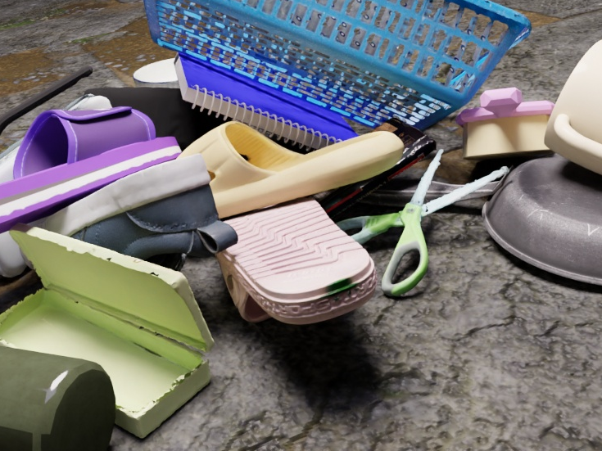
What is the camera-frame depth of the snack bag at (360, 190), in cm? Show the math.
Edge pixels: (321, 206), (428, 135)
True size across the view ≈ 11.9 cm
Apparent size = sqrt((428 - 321)^2 + (206 - 135)^2) = 128 px
Focal length ≈ 750 px
Depth = focal length * true size / apparent size = 750 * 11.9 / 128 = 69.7 cm
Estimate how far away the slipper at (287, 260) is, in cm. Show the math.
Edge pixels: (217, 260), (373, 261)
True size across the view ≈ 11.4 cm
Apparent size = sqrt((373 - 217)^2 + (261 - 260)^2) = 156 px
Depth = focal length * true size / apparent size = 750 * 11.4 / 156 = 54.8 cm
